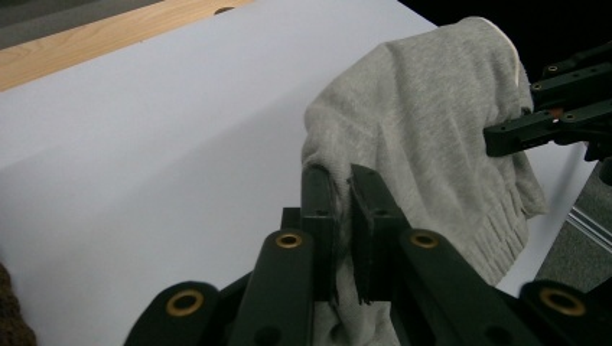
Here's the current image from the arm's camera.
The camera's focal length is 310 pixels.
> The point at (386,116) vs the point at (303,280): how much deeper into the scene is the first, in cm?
The gap is 11.4 cm.
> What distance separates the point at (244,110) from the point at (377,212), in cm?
Around 30.1 cm, point to point.
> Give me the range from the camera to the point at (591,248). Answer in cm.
Somewhere near 108.1 cm.
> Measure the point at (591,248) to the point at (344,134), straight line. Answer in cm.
They're about 138.1 cm apart.
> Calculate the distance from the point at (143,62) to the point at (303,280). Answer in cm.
That's roughly 39.8 cm.
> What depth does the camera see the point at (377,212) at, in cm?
8.2 cm from the camera.
